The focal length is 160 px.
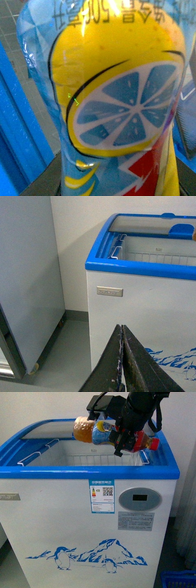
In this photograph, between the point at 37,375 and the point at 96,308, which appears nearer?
the point at 96,308

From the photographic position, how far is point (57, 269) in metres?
1.017

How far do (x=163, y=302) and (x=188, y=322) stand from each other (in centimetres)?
9.3

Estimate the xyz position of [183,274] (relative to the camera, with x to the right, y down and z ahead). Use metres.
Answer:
(0.194, -0.045, 0.358)

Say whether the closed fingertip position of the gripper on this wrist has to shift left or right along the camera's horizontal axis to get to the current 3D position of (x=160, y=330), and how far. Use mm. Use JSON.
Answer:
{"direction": "right", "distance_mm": 164}

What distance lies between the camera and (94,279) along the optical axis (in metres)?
0.416

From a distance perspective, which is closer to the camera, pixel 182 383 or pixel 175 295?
pixel 175 295

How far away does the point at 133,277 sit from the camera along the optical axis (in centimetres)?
39.1

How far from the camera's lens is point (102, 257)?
0.437m

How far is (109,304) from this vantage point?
17.60 inches

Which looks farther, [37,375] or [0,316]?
[37,375]

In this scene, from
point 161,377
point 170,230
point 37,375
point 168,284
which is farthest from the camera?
point 37,375

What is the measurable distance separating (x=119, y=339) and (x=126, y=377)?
2.0cm

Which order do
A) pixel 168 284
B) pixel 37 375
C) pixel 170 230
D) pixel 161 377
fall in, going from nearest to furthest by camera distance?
1. pixel 161 377
2. pixel 168 284
3. pixel 170 230
4. pixel 37 375

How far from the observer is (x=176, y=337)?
45.6 cm

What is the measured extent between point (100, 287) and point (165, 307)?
6.92 inches

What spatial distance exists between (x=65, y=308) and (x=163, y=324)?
87.8 cm

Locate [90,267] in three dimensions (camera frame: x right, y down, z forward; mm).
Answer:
(-17, -64, 399)

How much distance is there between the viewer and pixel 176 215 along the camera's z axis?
76.2 cm

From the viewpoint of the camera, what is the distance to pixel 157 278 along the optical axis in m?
0.379

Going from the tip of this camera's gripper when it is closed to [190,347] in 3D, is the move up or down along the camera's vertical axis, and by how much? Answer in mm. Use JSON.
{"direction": "down", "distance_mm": 136}

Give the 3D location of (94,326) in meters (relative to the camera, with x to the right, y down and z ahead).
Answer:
(-0.010, 0.101, 0.502)

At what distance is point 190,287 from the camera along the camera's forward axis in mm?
372

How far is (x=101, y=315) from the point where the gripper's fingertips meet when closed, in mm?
375

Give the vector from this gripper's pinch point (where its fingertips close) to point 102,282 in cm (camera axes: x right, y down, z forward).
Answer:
(-0.1, -5.1, 31.6)

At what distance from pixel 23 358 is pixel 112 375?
835 millimetres

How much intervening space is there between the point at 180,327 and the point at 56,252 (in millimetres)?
786
